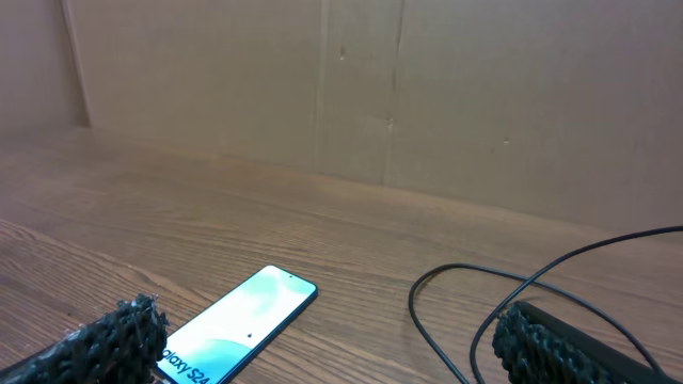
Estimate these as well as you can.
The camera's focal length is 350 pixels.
[request] From where the camera stands, is the surface at (462, 252) or the surface at (141, 324) closer?
[reply] the surface at (141, 324)
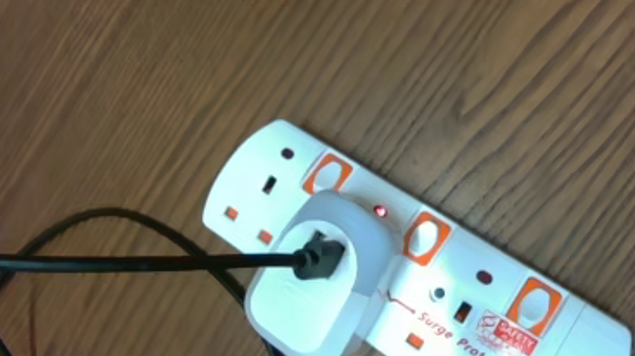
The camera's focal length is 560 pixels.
[request] From where the camera stands, is the surface at (521, 337) or the surface at (52, 2) closer?
[reply] the surface at (521, 337)
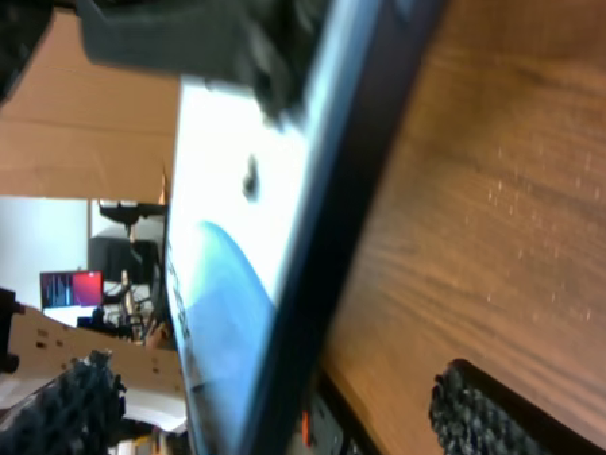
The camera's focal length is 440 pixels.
[request] From where the camera stands, is the surface at (50, 218) or the surface at (396, 254) closer?
[reply] the surface at (396, 254)
